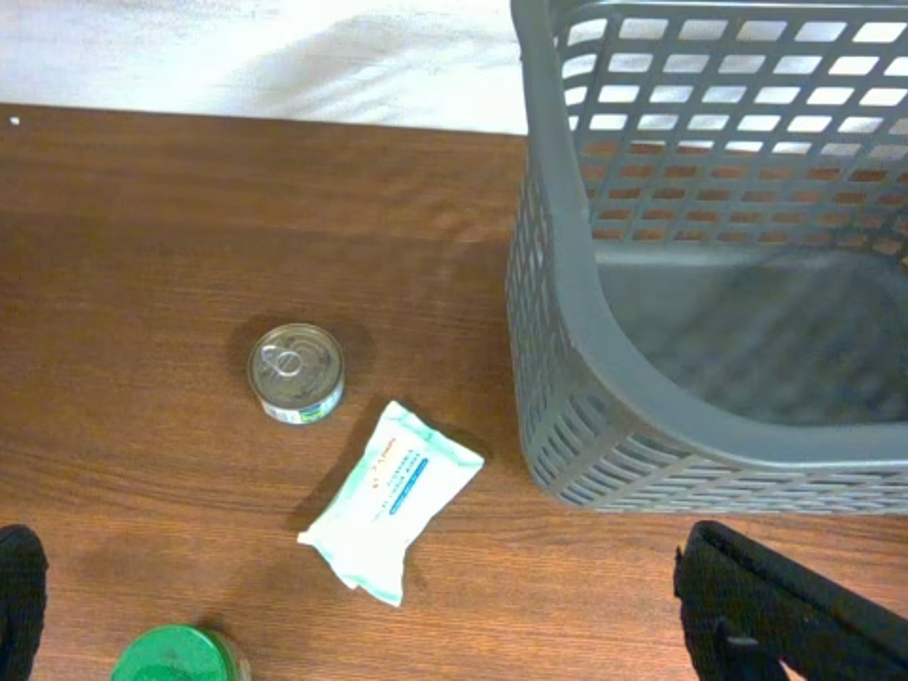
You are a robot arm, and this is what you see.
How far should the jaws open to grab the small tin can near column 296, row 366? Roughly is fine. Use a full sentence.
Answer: The width of the small tin can near column 296, row 366 is 74 millimetres.
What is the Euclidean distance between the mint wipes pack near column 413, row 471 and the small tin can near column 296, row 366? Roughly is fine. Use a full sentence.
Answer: The distance of the mint wipes pack near column 413, row 471 from the small tin can near column 296, row 366 is about 123 millimetres.
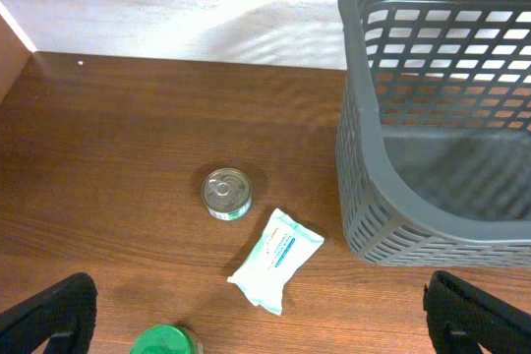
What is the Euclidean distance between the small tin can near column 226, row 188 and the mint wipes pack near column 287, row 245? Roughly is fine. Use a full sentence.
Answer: The distance of the small tin can near column 226, row 188 from the mint wipes pack near column 287, row 245 is about 125 millimetres.
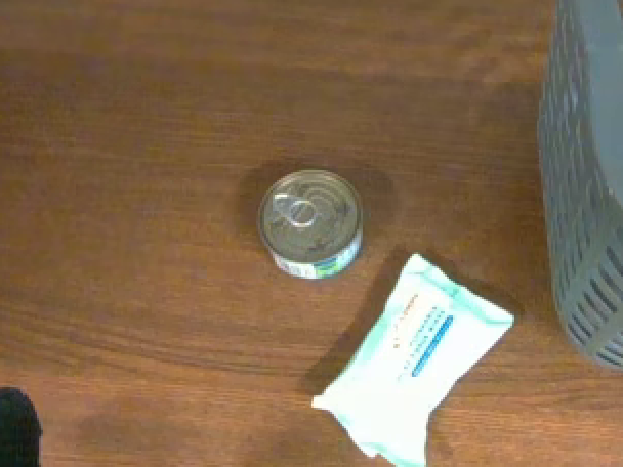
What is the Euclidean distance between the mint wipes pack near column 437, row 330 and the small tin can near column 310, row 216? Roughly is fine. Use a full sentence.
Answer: The distance of the mint wipes pack near column 437, row 330 from the small tin can near column 310, row 216 is about 123 millimetres.
